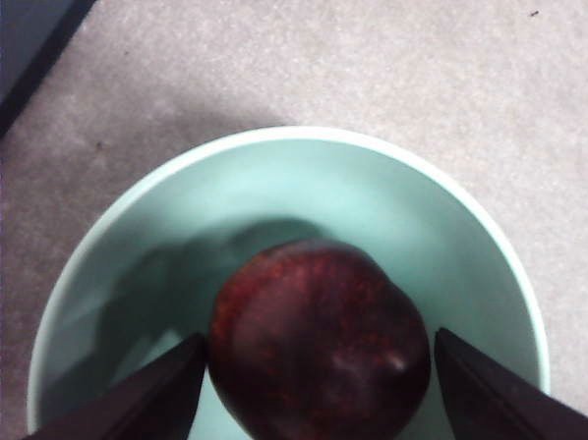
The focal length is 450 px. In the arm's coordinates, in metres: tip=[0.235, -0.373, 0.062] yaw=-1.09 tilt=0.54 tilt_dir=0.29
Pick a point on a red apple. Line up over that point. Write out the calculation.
Red apple: at (320, 360)
Spot straight below the gripper: (325, 343)
Offset right in the picture ≈ -0.004 m
Offset up in the picture ≈ -0.001 m
Picture right, in the arm's axes = (cos(yaw), sin(yaw)) = (cos(-1.09), sin(-1.09)) = (0.462, -0.887)
Picture up, in the arm's axes = (-sin(yaw), cos(yaw)) = (0.887, 0.462)
Move = offset right · picture right + offset up · picture up = -0.004 · (0.462, -0.887) + (-0.001) · (0.887, 0.462) = (-0.003, 0.003) m
Goal = tip + move = (0.235, -0.373) + (-0.003, 0.003) = (0.232, -0.370) m
Length of the move = √((-0.003)² + 0.003²) = 0.004 m
Lined up before the move (within 0.02 m)? 0.004 < 0.02, so yes
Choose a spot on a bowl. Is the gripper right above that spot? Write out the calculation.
Bowl: at (139, 284)
Spot straight below the gripper: (325, 343)
Offset right in the picture ≈ -0.052 m
Offset up in the picture ≈ 0.017 m
Picture right, in the arm's axes = (cos(yaw), sin(yaw)) = (cos(-1.09), sin(-1.09)) = (0.462, -0.887)
Picture up, in the arm's axes = (-sin(yaw), cos(yaw)) = (0.887, 0.462)
Move = offset right · picture right + offset up · picture up = -0.052 · (0.462, -0.887) + 0.017 · (0.887, 0.462) = (-0.009, 0.054) m
Goal = tip + move = (0.235, -0.373) + (-0.009, 0.054) = (0.226, -0.319) m
Length of the move = √((-0.009)² + 0.054²) = 0.055 m
Lined up (within 0.02 m)? 0.055 ≥ 0.02, so no
